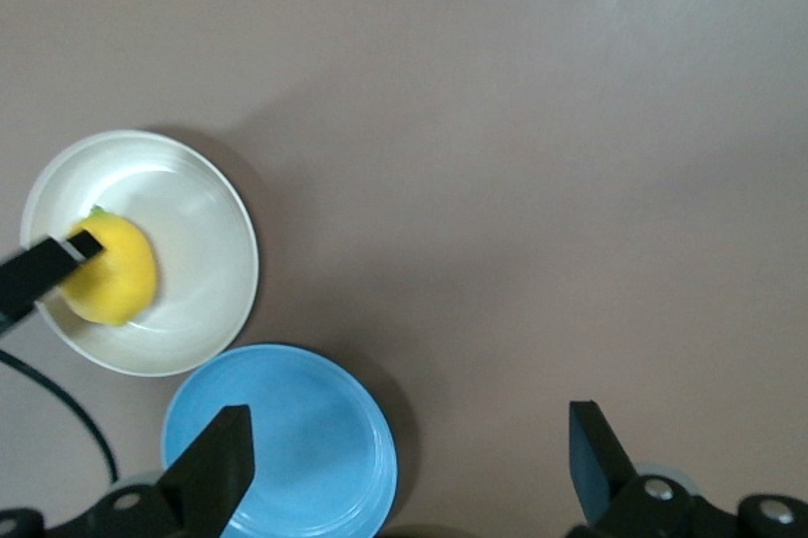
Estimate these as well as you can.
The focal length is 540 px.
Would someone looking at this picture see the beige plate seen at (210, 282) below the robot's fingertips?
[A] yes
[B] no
B
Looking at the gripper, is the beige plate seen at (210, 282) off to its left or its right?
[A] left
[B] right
A
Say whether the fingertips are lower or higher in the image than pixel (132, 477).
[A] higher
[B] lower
A
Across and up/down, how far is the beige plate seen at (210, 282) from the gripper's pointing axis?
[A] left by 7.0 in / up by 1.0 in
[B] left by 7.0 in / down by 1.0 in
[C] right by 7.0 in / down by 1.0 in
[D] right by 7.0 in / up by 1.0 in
B
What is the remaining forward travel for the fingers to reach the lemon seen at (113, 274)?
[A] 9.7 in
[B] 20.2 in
A
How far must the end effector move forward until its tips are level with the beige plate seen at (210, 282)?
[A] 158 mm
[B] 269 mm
B
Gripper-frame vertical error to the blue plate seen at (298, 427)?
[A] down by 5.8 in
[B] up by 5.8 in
A
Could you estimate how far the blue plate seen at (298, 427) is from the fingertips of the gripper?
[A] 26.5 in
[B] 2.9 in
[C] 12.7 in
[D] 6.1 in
C
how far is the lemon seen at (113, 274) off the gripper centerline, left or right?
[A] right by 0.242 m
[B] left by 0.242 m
B
